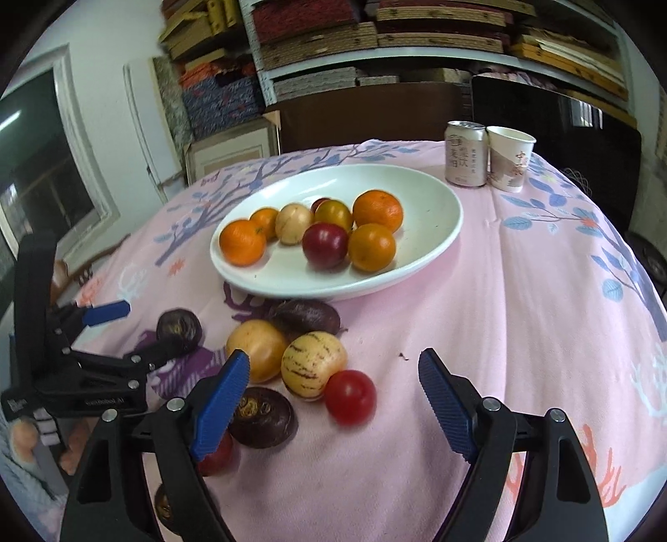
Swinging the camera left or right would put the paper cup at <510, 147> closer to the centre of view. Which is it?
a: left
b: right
b
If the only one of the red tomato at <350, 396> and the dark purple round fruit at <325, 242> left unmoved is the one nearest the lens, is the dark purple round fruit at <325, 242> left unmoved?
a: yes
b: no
b
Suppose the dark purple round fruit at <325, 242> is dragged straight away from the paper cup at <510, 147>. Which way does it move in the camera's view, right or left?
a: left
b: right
a
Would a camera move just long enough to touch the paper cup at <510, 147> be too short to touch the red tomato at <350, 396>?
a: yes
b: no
b
